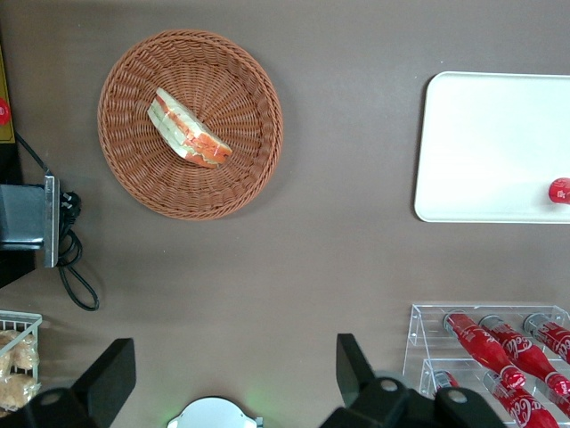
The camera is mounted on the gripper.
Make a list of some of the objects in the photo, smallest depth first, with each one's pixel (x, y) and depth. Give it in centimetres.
- red cola bottle: [526, 411]; 49.4 cm
- packaged bread: [176, 124]; 51.7 cm
- red cola bottle: [527, 357]; 57.5 cm
- round wicker basket: [216, 78]; 57.6 cm
- red cola bottle: [478, 342]; 59.7 cm
- packaged bread: [24, 355]; 62.1 cm
- red cola bottle: [557, 338]; 62.6 cm
- white rectangular tray: [493, 146]; 63.0 cm
- white plastic basket: [27, 324]; 64.1 cm
- clear plastic bin: [430, 349]; 71.7 cm

